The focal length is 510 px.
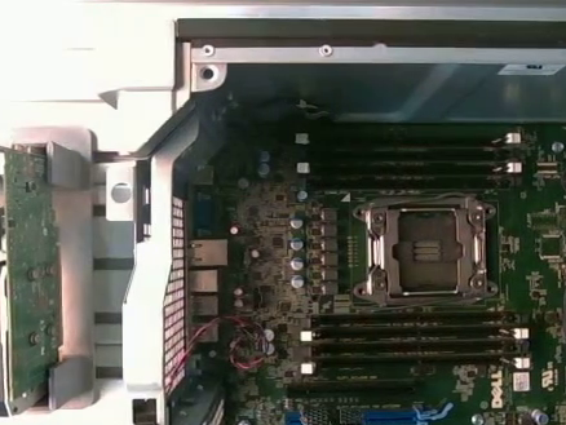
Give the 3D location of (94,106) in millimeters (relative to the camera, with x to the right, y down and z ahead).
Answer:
(-140, -79, 390)

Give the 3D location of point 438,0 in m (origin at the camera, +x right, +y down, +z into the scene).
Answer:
(0.120, -0.164, 0.391)

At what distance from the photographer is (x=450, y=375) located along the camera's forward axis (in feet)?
1.152

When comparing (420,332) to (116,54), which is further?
(420,332)

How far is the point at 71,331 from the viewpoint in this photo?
373 mm

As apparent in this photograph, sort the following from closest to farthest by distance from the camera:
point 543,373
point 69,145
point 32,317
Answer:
1. point 32,317
2. point 543,373
3. point 69,145

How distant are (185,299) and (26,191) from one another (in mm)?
117

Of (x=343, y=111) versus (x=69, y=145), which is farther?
(x=69, y=145)

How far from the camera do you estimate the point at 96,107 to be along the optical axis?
0.390m

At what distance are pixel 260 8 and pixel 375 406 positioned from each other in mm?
306

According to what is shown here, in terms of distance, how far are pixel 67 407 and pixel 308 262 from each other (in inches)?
7.87

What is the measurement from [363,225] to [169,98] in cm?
18.4

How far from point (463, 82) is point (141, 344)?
0.210 meters

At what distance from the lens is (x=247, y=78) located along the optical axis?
247 millimetres

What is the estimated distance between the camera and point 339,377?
35.2cm

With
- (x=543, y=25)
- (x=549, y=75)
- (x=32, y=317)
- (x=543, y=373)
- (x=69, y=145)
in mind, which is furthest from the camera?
(x=69, y=145)

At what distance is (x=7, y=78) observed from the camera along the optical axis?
394mm

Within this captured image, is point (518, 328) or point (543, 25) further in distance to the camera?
point (518, 328)

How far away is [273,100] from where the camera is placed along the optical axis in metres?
0.303

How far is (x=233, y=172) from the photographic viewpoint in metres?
0.364

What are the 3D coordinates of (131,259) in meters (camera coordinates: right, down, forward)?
(-0.112, 0.035, 0.381)

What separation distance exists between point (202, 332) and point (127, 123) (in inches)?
6.44

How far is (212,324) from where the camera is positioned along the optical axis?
0.340 meters
